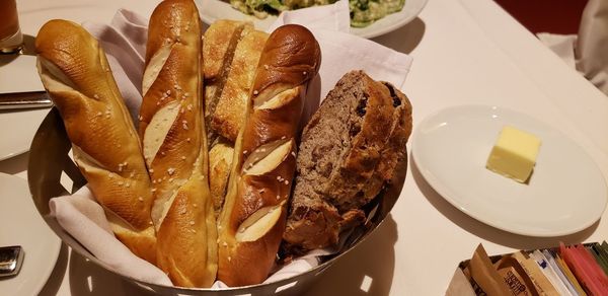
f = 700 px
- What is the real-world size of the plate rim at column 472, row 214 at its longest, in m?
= 0.157
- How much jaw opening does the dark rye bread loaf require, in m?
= 0.063
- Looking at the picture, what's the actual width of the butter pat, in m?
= 0.035
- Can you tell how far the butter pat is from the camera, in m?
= 0.558
